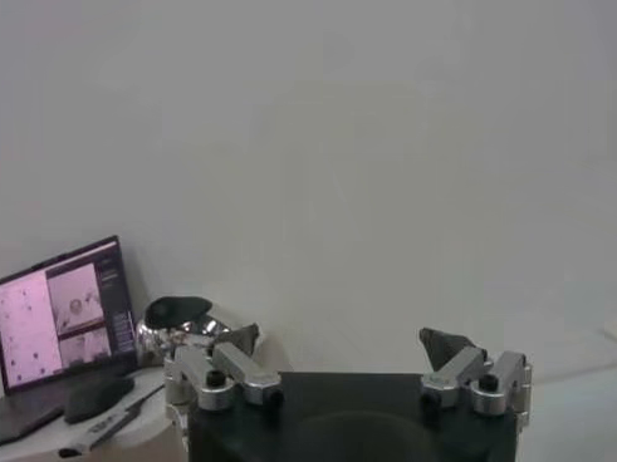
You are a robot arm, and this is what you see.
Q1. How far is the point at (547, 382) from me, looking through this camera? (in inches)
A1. about 24.6in

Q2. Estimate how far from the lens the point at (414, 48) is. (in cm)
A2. about 66.7cm

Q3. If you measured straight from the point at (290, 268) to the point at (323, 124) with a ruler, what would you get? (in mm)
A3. about 262mm

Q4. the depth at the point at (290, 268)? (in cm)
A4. about 75.8cm

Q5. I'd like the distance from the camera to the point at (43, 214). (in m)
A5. about 0.934m

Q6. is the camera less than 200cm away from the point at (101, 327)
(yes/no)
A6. yes

